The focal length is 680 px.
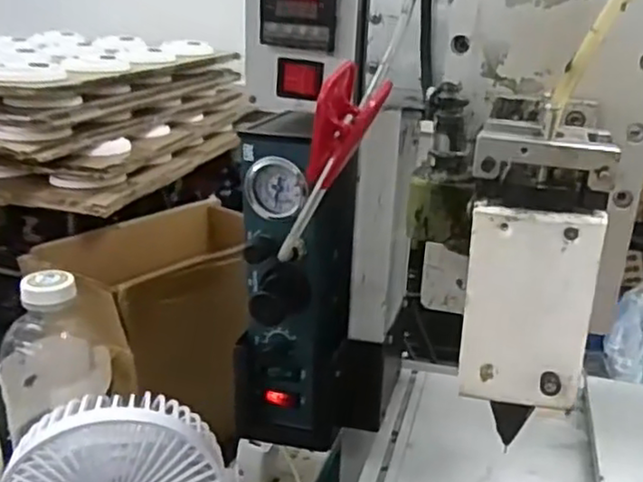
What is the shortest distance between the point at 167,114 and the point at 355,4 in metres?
0.488

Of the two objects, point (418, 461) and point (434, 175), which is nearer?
point (434, 175)

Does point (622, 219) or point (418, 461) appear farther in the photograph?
point (418, 461)

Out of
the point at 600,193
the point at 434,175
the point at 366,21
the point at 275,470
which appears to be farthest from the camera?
the point at 275,470

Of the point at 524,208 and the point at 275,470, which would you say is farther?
the point at 275,470

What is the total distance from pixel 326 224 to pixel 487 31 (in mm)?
212

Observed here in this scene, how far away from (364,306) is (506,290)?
22.9cm

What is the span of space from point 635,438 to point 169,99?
660 millimetres

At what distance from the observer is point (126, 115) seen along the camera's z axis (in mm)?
803

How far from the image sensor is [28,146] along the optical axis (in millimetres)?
703

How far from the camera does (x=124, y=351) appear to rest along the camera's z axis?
0.627 meters

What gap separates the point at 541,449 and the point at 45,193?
540 millimetres

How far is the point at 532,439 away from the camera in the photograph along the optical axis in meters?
0.535

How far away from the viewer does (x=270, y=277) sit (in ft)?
1.676

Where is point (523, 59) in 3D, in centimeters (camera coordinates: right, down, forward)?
(10.3, -9.3, 34.2)

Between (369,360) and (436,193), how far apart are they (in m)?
0.233

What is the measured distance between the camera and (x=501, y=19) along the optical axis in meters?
0.339

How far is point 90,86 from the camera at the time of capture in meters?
0.754

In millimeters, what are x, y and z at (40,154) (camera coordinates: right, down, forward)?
(-266, -82, 684)

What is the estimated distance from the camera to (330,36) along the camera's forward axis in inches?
17.61

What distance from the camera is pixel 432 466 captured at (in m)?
0.508

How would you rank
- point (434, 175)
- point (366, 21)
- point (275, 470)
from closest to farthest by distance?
1. point (434, 175)
2. point (366, 21)
3. point (275, 470)

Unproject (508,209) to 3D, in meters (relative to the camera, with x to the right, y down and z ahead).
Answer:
(0.079, -0.013, 0.282)
